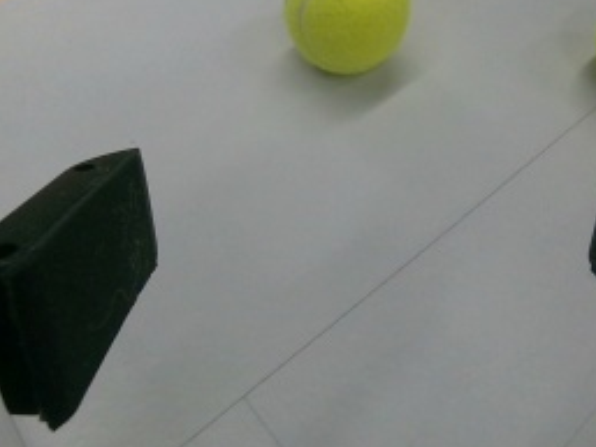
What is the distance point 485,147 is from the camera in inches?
9.94

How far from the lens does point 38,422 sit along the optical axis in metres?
0.19

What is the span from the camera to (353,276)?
21.8cm

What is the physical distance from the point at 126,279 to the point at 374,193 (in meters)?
0.17

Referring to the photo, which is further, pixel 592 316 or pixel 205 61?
pixel 205 61

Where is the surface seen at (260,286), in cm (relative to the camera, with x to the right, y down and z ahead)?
(-1.5, 2.7, 21.8)

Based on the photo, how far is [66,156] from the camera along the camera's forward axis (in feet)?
0.86

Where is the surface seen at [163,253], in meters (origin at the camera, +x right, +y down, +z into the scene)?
(-0.059, 0.013, 0.229)

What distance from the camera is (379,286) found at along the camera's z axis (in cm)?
21.5

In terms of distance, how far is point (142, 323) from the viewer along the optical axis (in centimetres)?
21.3

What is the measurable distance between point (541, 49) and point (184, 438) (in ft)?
0.92

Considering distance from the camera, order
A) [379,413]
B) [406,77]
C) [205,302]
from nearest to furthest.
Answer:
[379,413] → [205,302] → [406,77]

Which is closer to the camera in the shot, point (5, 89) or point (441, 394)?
point (441, 394)

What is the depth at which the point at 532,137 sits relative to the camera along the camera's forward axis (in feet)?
0.83

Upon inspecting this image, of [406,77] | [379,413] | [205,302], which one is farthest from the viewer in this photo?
[406,77]

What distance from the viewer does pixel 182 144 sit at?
10.32 inches

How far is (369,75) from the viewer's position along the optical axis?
11.13 inches

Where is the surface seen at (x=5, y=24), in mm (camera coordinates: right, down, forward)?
(-178, -122, 321)

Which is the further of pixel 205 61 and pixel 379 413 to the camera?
pixel 205 61

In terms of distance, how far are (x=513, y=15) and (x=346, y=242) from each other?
0.20 metres

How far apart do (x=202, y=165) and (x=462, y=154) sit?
0.430 feet

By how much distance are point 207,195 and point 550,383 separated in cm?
17.0

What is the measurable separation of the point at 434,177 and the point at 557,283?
2.95 inches
